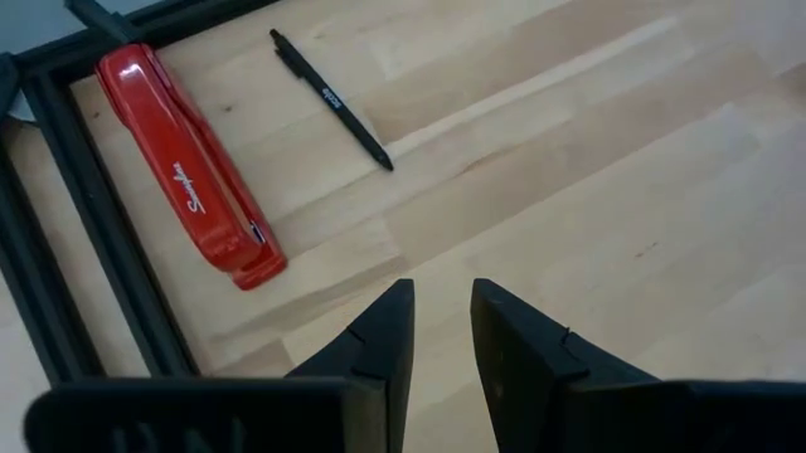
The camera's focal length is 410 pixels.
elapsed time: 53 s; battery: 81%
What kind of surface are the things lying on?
They are lying on a light wooden surface with a visible plank pattern.
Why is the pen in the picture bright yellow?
The pen isn't yellow; it is black with some small pale lettering.
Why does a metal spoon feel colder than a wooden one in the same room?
Metal conducts heat away from your hand faster than wood does.
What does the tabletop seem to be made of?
It seems to be made of pale wood strips joined together.
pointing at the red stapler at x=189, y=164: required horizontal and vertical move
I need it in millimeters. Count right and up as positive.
-144, 8
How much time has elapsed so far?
53 seconds
